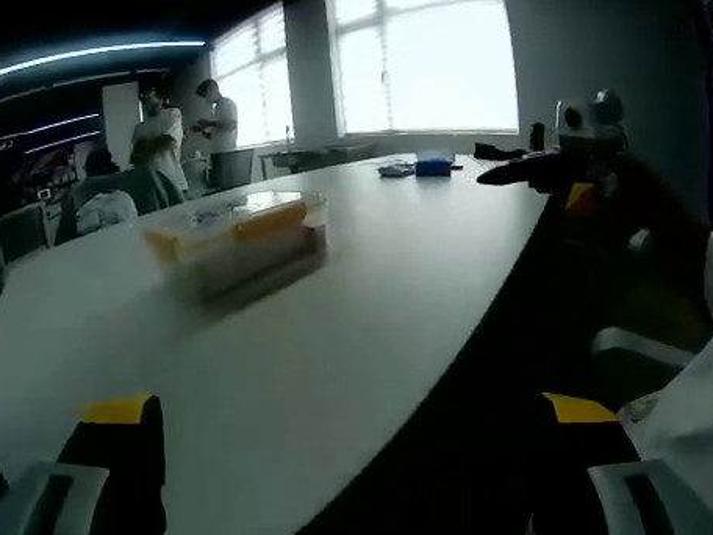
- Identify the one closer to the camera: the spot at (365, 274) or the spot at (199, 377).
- The spot at (199, 377).
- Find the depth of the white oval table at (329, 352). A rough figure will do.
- It's about 28 cm away.
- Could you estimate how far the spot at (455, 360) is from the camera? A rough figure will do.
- Close to 25 cm.
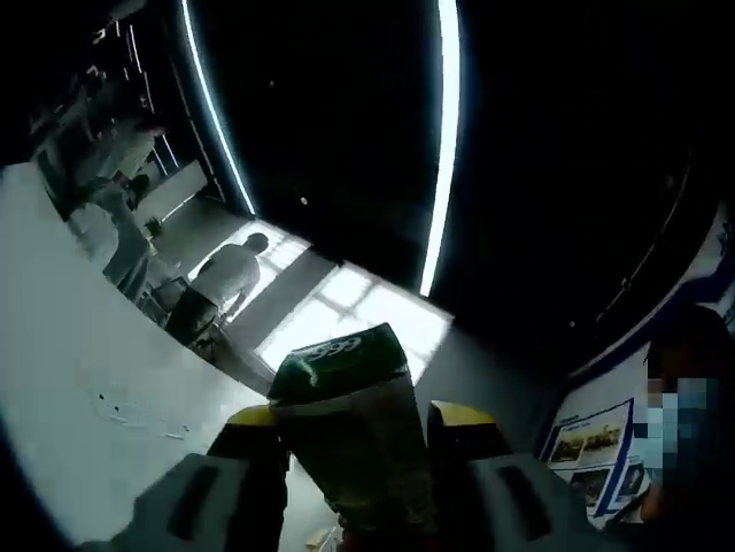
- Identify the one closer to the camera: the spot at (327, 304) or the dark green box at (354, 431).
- The dark green box at (354, 431).
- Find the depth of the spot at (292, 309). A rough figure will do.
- It's about 321 cm away.
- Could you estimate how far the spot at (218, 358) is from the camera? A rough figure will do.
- Close to 262 cm.
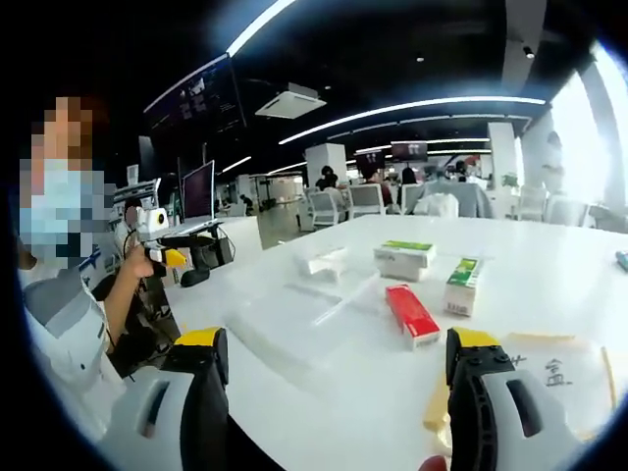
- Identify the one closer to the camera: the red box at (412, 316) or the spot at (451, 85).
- The red box at (412, 316).
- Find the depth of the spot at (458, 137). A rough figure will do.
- It's about 468 cm away.
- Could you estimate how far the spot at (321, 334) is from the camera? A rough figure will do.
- Close to 28 cm.
